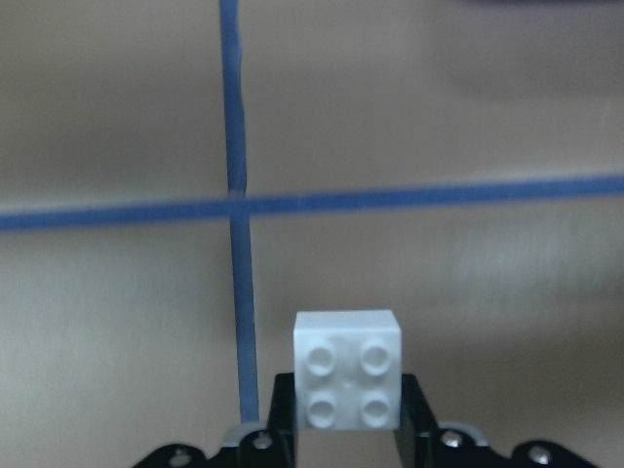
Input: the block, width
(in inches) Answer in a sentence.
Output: The width across the block works out to 1.3 inches.
